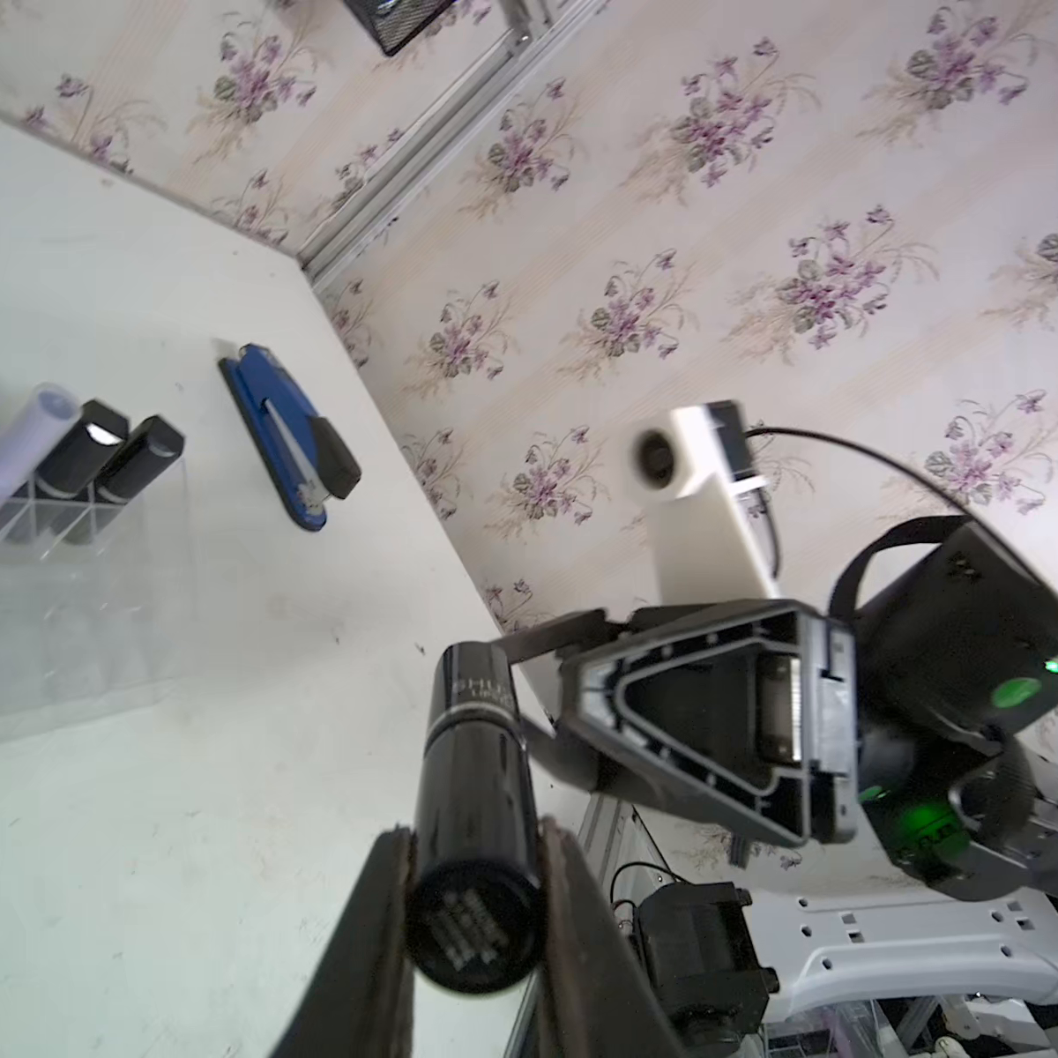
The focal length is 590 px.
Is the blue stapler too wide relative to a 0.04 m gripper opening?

yes

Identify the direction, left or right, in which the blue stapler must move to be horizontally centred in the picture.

right

